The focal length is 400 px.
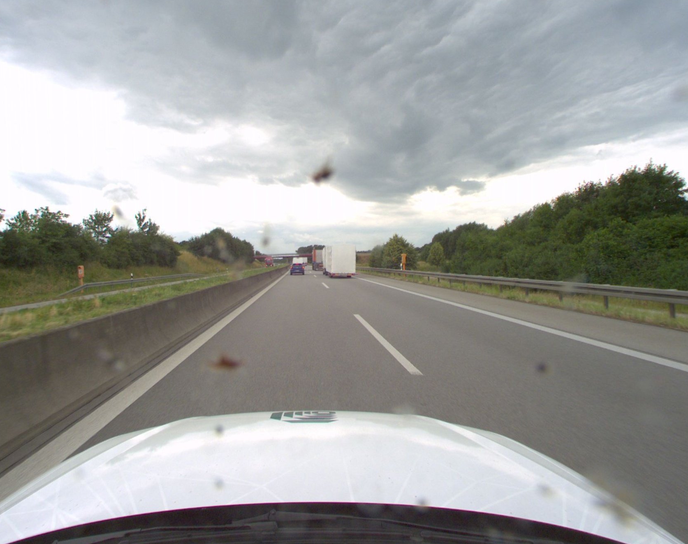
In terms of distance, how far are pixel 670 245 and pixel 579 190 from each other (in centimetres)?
2510

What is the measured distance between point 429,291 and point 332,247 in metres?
15.9

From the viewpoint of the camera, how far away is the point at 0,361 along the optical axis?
10.4ft

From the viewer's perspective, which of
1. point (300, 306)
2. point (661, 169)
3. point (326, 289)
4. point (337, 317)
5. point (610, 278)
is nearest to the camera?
point (337, 317)

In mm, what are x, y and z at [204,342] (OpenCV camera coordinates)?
(-2745, 1339, 7487)

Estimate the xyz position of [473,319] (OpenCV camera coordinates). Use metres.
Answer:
(3.15, 1.17, 10.51)

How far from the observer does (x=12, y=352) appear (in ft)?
11.0

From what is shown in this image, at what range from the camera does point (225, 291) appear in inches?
528

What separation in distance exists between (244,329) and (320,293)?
34.2 ft

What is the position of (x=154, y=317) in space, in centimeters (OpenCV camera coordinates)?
(-338, 79, 671)

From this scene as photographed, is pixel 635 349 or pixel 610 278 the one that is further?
pixel 610 278

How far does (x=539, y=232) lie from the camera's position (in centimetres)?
5457

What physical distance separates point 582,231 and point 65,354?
55.4m

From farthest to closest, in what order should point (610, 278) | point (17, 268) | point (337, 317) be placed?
point (610, 278) > point (17, 268) > point (337, 317)

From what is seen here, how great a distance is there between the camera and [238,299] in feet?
49.3

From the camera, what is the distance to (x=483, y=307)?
536 inches

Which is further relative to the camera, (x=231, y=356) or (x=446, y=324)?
(x=446, y=324)

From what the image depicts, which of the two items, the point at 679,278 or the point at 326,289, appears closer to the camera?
the point at 326,289

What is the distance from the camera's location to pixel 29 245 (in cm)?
2930

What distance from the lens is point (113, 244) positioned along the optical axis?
45512 mm

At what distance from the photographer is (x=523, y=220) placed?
6563 centimetres

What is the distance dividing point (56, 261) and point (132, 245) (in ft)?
64.0

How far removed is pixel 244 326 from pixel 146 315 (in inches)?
127
